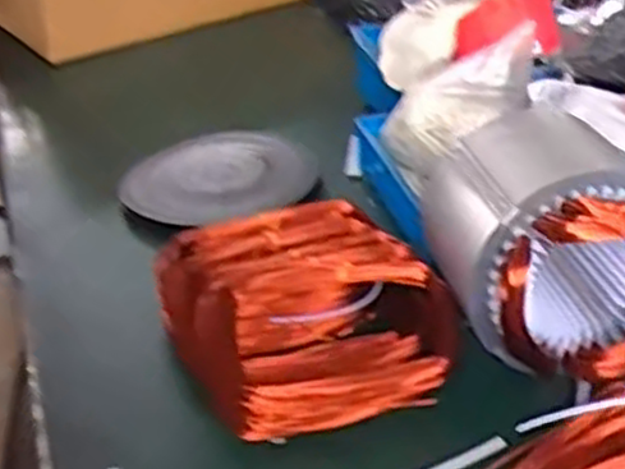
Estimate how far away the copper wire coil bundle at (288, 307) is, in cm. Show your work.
Edges: (173, 349), (445, 284)
Actual span: about 20.3 cm
Span in pixels = sqrt((445 - 173)^2 + (349 - 284)^2) = 280 px
Focal length: about 890 px
Distance = focal length * actual span / span in pixels = 890 * 20.3 / 280 = 64.5 cm
